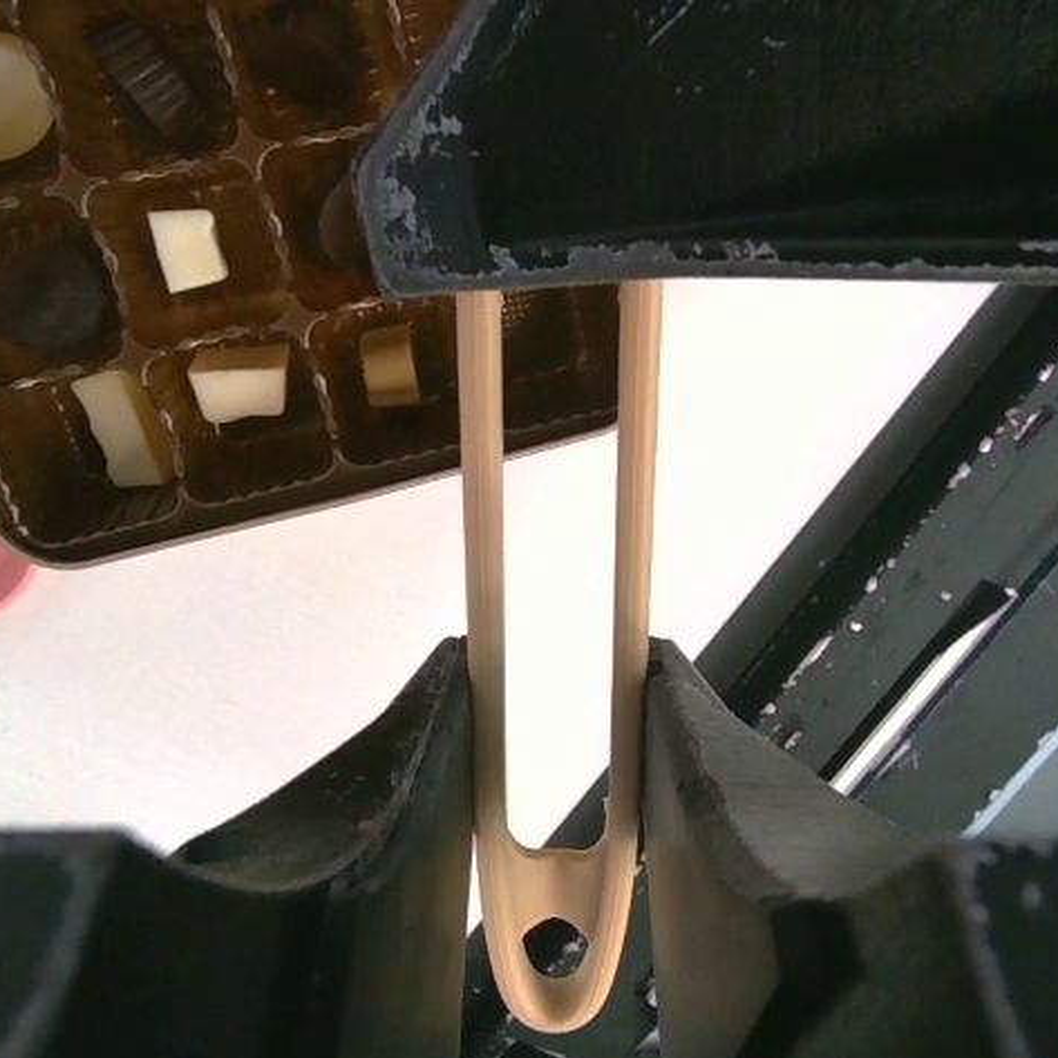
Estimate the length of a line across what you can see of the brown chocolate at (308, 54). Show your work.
Actual size ≈ 2.8 cm
Edges: (244, 54), (359, 54)
Apparent size = 359 − 244 = 115 px
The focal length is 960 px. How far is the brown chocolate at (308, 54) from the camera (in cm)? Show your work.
Depth = focal length × actual size / apparent size = 960 × 2.8 / 115 = 23.4 cm
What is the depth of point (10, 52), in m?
0.235
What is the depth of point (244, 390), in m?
0.274
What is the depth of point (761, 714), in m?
0.381
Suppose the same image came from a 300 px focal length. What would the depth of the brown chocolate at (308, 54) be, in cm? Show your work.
Depth = focal length × actual size / apparent size = 300 × 2.8 / 115 = 7.3 cm
